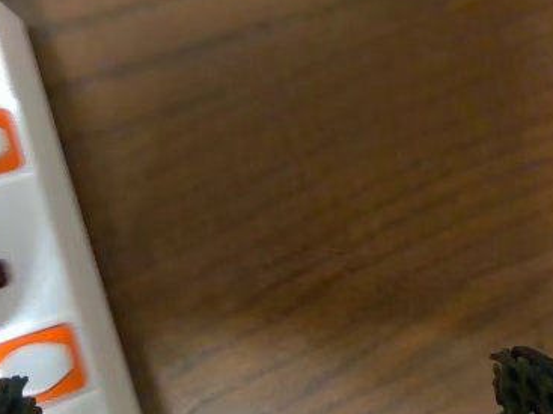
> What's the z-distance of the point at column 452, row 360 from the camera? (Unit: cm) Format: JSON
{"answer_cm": 13}
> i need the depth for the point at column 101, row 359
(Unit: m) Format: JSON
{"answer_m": 0.12}
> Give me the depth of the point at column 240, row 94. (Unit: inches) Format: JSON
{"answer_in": 5}
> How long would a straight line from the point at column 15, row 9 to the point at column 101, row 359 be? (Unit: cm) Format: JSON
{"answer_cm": 10}
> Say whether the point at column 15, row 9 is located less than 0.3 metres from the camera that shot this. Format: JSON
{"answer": true}
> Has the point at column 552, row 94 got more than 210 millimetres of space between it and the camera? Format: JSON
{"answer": false}
